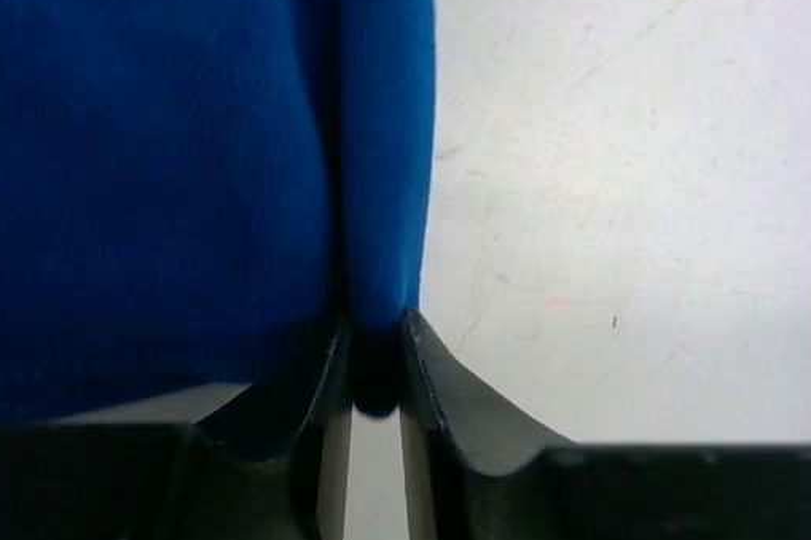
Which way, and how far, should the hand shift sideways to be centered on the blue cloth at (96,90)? left: 58 mm
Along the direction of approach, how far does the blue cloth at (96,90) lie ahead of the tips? approximately 27 mm
